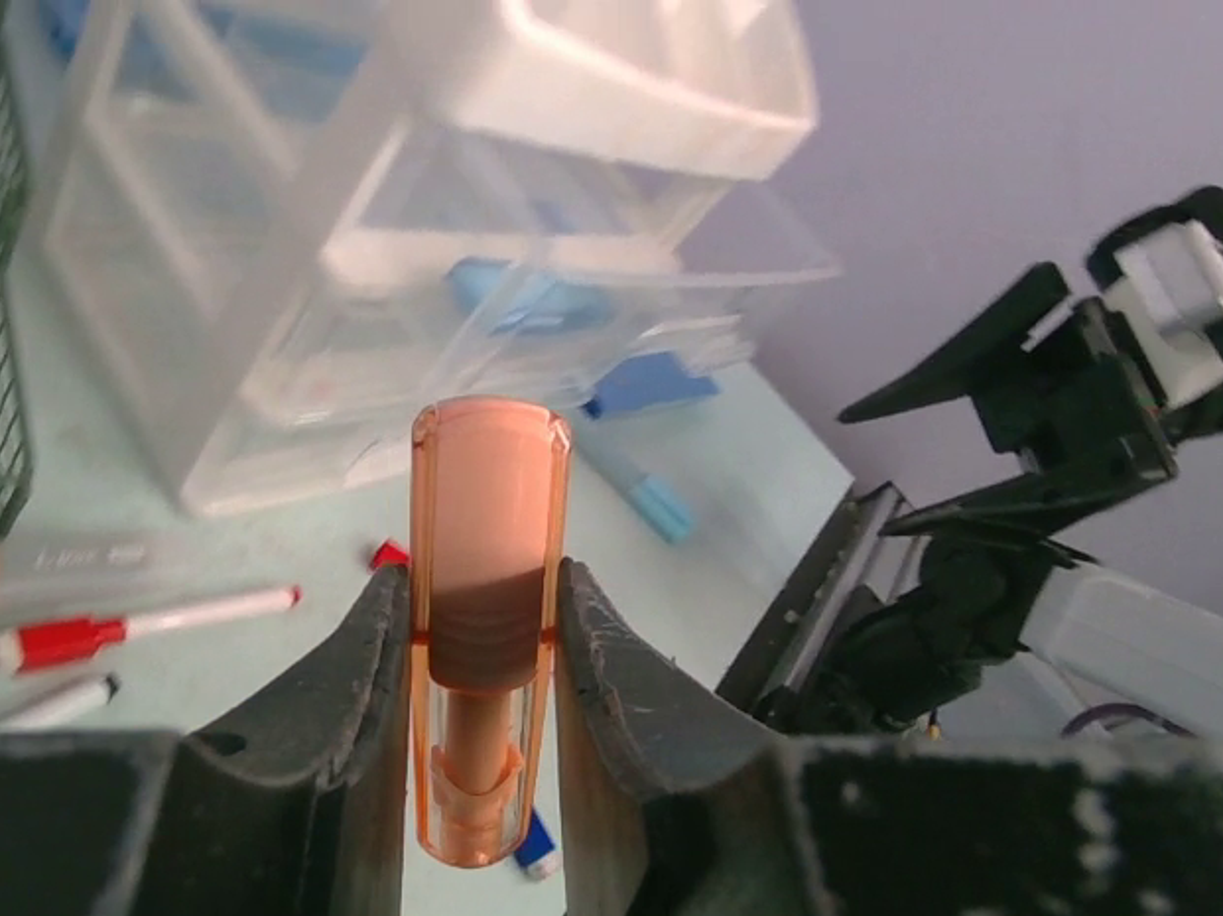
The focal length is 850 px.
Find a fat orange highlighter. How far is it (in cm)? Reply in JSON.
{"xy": [491, 442], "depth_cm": 13.4}
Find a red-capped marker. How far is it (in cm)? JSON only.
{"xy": [62, 641], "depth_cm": 27.2}
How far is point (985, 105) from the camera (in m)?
0.681
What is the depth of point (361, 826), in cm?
7.2
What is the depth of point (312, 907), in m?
0.061
